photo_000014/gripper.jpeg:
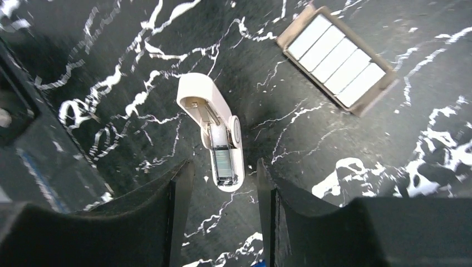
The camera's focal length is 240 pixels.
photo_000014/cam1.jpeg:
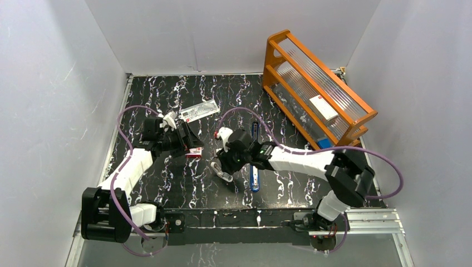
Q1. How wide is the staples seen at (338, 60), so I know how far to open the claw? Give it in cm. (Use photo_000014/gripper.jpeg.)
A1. For the staples seen at (338, 60), the width is 4.8 cm.

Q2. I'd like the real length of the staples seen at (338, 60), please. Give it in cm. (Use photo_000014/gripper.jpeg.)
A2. Lengthwise, the staples seen at (338, 60) comes in at around 8.6 cm.

